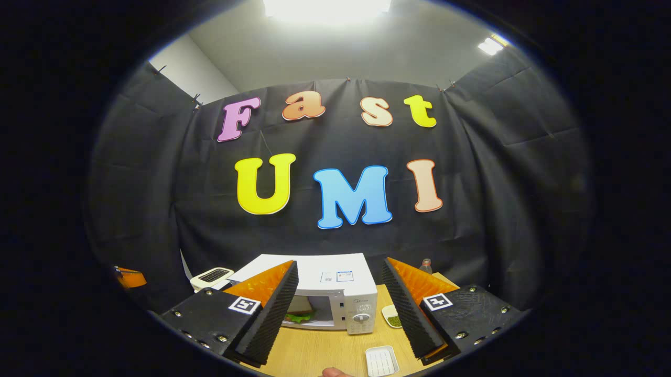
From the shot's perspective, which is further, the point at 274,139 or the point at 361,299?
the point at 274,139

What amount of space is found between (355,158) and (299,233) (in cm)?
47.2

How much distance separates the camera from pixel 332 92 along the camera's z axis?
814mm

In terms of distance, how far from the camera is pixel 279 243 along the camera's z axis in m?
0.71

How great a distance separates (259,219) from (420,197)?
0.79 m

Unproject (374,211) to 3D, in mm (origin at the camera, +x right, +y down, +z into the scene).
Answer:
(175, 105, 760)

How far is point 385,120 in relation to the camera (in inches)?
32.26

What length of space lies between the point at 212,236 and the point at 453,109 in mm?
1697

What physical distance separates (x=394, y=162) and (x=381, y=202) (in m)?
0.24

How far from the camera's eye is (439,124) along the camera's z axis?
826mm

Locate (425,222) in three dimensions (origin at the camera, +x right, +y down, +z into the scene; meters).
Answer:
(0.447, 0.178, 0.753)

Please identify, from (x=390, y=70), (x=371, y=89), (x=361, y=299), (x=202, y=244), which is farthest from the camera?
(x=390, y=70)

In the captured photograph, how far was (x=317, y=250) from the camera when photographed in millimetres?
723

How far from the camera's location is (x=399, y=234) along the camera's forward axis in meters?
0.75

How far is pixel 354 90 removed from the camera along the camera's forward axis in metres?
0.83

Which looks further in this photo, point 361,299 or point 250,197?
point 250,197

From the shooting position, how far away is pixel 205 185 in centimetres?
69.8

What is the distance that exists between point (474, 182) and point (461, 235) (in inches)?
13.68

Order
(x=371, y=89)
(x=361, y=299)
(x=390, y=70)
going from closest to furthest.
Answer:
(x=361, y=299) < (x=371, y=89) < (x=390, y=70)

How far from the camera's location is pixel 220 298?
0.06 m

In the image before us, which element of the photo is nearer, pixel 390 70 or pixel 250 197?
pixel 250 197

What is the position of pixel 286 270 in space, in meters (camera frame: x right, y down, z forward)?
(-0.044, 0.079, 0.129)

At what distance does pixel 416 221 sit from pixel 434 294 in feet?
2.51
